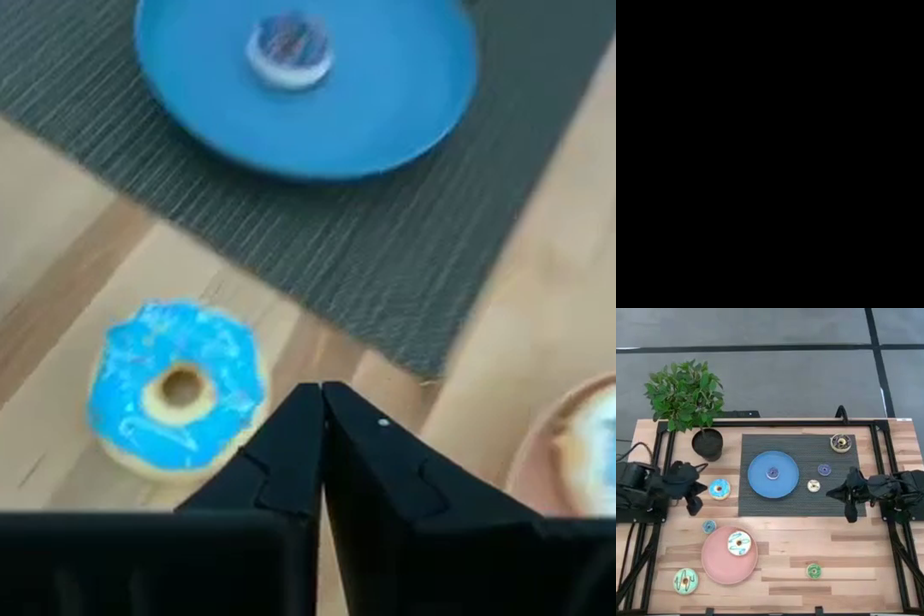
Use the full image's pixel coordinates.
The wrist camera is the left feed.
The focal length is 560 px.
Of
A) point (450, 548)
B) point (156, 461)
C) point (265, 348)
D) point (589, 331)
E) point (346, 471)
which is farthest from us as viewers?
point (589, 331)

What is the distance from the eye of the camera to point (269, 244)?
0.314 m

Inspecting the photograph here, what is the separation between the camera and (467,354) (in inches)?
12.49

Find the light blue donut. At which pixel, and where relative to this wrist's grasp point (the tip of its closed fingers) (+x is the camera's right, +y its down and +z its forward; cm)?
(176, 389), offset (-6.5, 1.8, 14.8)

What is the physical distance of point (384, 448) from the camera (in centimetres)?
7.6

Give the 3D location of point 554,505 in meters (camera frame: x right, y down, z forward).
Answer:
(0.119, 0.096, 0.273)

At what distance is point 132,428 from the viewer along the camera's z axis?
0.233 meters

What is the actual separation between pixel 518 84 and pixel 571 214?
0.343ft

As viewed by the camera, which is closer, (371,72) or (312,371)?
(312,371)

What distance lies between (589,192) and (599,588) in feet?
1.268

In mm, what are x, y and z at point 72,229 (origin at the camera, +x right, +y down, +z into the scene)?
(-132, -44, 303)

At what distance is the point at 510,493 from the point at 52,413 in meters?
0.224

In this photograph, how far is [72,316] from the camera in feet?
0.939

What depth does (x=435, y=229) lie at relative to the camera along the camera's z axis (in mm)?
341

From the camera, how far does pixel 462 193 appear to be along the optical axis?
355mm

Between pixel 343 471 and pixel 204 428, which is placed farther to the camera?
pixel 204 428

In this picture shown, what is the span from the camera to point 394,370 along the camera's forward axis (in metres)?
0.306

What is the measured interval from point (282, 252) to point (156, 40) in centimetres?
15.3
